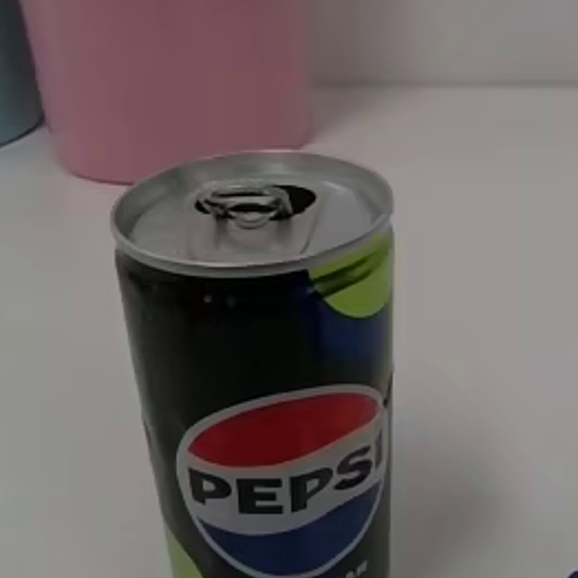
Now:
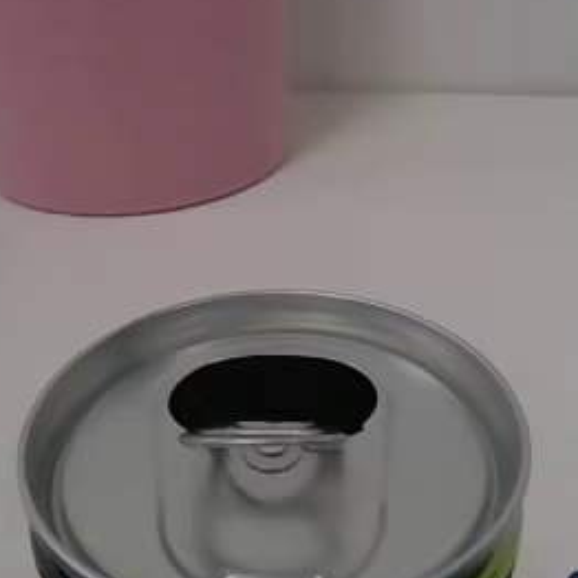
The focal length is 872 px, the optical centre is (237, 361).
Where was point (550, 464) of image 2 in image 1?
[498, 348]
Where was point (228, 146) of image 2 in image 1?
[257, 125]
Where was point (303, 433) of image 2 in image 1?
[270, 211]
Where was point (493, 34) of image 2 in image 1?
[489, 33]
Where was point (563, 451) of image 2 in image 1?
[510, 339]
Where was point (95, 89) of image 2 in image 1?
[148, 77]
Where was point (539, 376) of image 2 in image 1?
[498, 291]
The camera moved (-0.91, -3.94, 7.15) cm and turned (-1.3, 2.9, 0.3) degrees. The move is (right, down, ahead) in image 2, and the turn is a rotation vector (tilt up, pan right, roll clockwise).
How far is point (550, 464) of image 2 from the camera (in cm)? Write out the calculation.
Same point in image 1: (498, 348)
Lens distortion: small
Without the rotation = (498, 348) rotated by (1.3, -2.9, -0.3) degrees = (451, 327)
Disparity in y = 327 − 464 = -137 px
Pixels from centre = 327 − 361 = -34 px
Depth = (focal length × move down − pixels from centre × move ahead) / disparity = (872 × (-3.94) − (-34) × 7.15) / (-137) = (-3435.68 − (-243.1)) / (-137) = -3192.58 / (-137) = 23.3 cm
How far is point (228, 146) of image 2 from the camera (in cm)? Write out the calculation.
Same point in image 1: (257, 125)
Lens distortion: small
Without the rotation = (257, 125) rotated by (1.3, -2.9, -0.3) degrees = (212, 104)
Disparity in y = 104 − 146 = -42 px
Pixels from centre = 104 − 361 = -257 px
Depth = (focal length × move down − pixels from centre × move ahead) / disparity = (872 × (-3.94) − (-257) × 7.15) / (-42) = (-3435.68 − (-1837.55)) / (-42) = -1598.13 / (-42) = 38.1 cm
